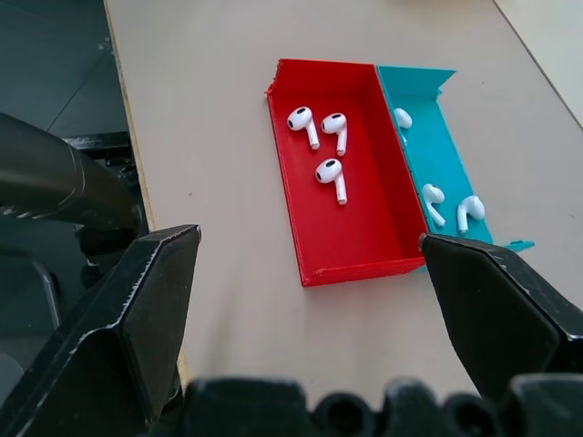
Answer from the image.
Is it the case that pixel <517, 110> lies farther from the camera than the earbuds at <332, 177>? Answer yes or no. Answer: Yes.
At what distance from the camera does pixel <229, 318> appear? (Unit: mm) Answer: 199 mm.
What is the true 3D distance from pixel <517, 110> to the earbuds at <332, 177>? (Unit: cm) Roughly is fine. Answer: 22 cm.
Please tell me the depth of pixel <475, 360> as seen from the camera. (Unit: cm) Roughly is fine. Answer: 8 cm.
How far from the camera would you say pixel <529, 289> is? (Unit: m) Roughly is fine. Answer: 0.06 m.
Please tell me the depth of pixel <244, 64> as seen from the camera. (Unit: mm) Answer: 279 mm.
